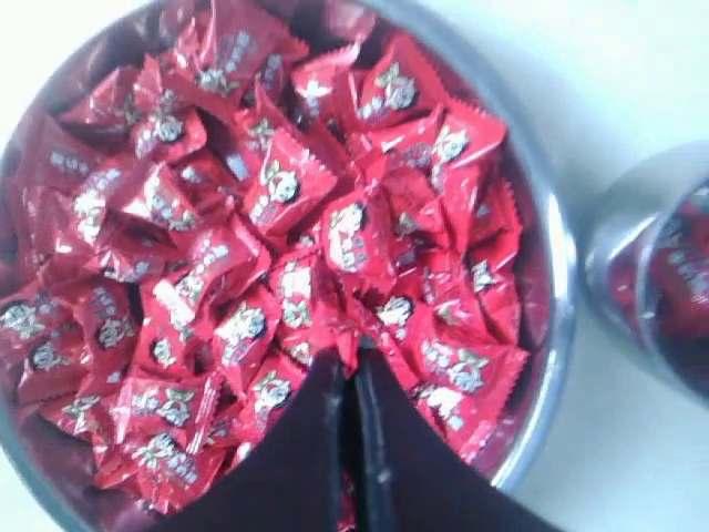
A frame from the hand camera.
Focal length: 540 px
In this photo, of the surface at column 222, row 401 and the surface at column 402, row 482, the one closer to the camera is the surface at column 402, row 482.
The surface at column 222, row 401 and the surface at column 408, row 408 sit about 0.155 m from each other.
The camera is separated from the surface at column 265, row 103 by 0.200 m.
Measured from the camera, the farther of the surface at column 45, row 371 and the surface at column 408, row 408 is the surface at column 45, row 371.
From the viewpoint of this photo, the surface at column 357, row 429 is 0.097 m away.
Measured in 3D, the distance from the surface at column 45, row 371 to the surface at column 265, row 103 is 0.147 m.
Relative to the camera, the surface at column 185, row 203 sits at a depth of 0.205 m.
